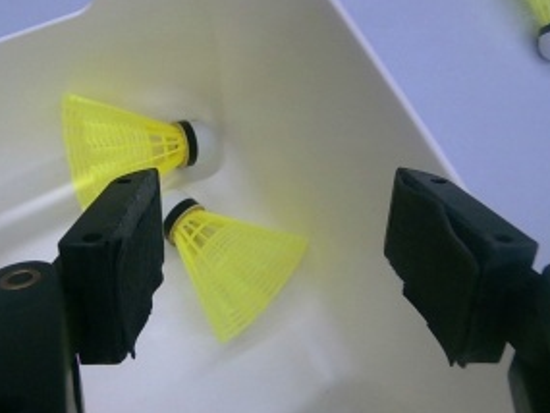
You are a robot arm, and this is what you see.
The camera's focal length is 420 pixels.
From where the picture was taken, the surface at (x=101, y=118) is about 19.0 centimetres away.
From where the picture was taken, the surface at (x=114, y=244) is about 7.5 centimetres away.
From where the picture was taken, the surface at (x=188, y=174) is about 24.6 centimetres away.
